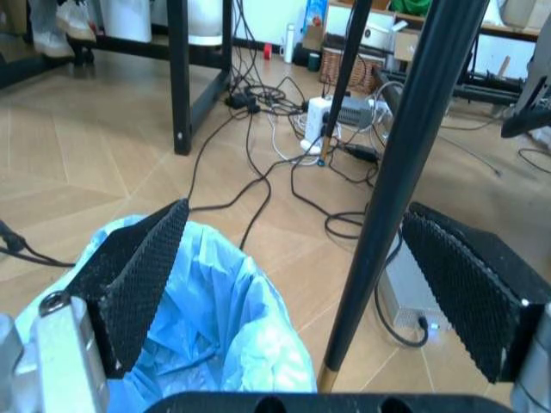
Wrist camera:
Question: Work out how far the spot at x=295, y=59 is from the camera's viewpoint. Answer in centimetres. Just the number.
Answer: 230.0

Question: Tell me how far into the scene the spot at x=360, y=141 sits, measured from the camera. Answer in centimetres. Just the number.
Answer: 133.7

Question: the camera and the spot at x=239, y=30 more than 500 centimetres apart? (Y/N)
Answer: N

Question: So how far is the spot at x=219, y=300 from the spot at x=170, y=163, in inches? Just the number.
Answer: 28.7

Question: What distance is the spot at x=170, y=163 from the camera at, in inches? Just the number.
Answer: 38.6

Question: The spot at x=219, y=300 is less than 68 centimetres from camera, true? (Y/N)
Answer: Y

